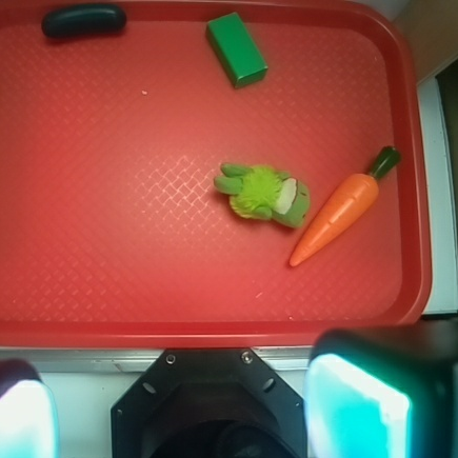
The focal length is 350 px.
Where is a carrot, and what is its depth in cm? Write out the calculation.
Position in the image: (338, 217)
Opposite edges: (288, 263), (398, 152)
Apparent size = √((398 - 288)² + (263 - 152)²) = 156 px
Physical size ≈ 12.9 cm
Distance from the camera = focal length · physical size / apparent size = 350 · 12.9 / 156 = 28.9 cm
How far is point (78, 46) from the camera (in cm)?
29.7
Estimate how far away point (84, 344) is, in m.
0.272
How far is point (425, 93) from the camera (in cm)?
30.5
